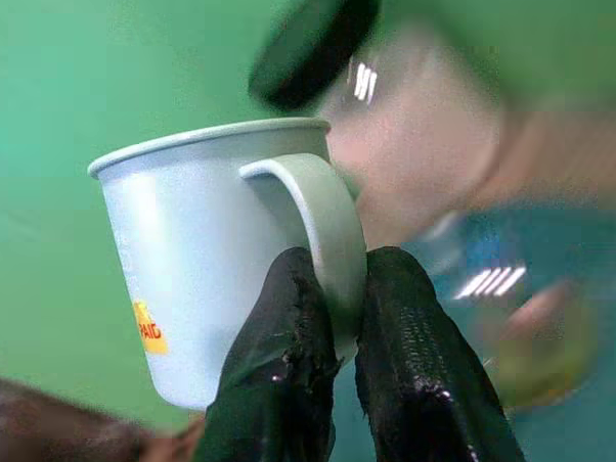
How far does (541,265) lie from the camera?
8.51 inches

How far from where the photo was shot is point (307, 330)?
67 mm

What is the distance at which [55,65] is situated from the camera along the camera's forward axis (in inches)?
11.03

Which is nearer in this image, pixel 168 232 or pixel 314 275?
pixel 314 275

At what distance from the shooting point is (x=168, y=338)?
122 mm

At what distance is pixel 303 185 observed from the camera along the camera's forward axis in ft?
0.276

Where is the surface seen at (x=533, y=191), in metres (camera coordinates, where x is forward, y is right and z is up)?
(0.264, 0.143, 0.025)

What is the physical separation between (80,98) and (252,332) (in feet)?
0.964

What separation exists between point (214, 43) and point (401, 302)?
28.4 cm

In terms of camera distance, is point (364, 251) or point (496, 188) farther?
point (496, 188)

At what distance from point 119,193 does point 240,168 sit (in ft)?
0.128

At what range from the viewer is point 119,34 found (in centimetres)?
28.1

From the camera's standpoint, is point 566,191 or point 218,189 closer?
point 218,189

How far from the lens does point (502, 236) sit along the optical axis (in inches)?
9.52

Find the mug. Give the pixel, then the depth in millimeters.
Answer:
(211,257), 113 millimeters

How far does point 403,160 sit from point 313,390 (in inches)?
8.59

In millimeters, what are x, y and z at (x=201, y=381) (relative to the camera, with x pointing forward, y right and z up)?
(120, -31, -43)

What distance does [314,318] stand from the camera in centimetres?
6.9
